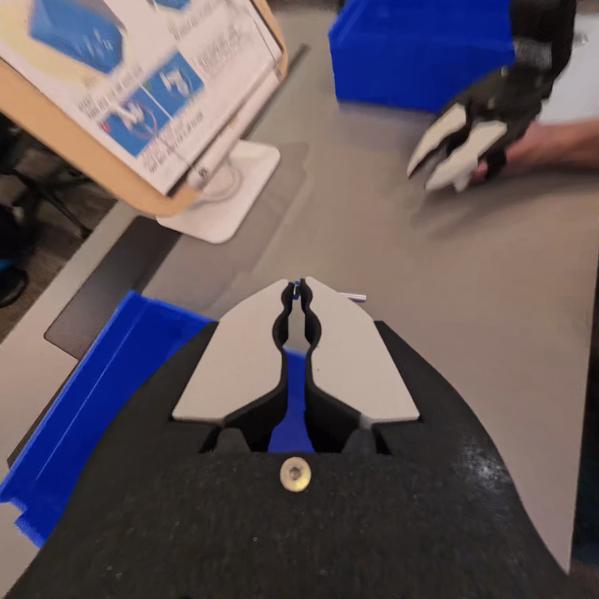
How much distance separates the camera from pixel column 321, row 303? around 105 millimeters
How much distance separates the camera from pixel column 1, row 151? around 1195 millimeters
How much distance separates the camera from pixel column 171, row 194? around 284 millimeters
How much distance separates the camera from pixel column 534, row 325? around 298 millimeters
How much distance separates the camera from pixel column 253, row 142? around 499 millimeters
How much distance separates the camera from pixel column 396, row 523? around 43 millimeters
